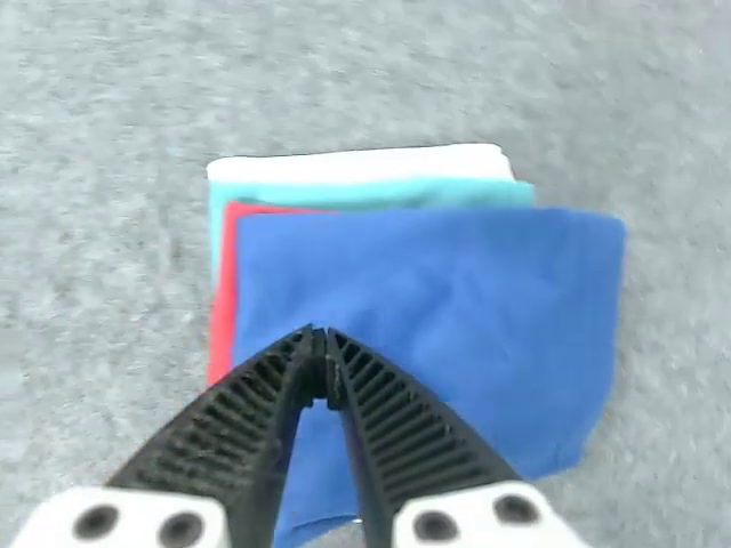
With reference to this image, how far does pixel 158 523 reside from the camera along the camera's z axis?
7.2cm

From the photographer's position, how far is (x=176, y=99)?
0.302 metres

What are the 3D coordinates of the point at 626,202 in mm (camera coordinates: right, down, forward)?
(168, -40, 327)

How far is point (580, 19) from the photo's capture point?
331 millimetres

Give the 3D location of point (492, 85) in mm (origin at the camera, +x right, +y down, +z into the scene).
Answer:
(83, -113, 323)

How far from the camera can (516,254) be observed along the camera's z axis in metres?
0.264

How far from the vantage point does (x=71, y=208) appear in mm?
294

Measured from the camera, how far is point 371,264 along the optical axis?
10.22 inches

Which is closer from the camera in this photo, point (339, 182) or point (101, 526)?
point (101, 526)

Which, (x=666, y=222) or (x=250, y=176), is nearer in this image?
(x=250, y=176)

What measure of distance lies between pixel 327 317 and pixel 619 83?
241 millimetres

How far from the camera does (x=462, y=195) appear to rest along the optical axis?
0.294 meters

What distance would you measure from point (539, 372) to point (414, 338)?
67 mm

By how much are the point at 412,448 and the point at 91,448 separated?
0.261 metres

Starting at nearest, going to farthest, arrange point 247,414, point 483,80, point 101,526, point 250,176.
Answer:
point 101,526
point 247,414
point 250,176
point 483,80

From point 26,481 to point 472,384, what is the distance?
0.816 ft

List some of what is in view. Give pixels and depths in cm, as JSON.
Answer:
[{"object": "blue shirt", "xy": [456, 296], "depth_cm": 26.0}, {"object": "teal shirt", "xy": [366, 195], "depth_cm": 28.9}, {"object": "white shirt", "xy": [353, 164], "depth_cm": 29.5}, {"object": "red shirt", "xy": [221, 296], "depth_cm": 26.2}]

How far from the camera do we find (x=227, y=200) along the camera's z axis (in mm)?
277
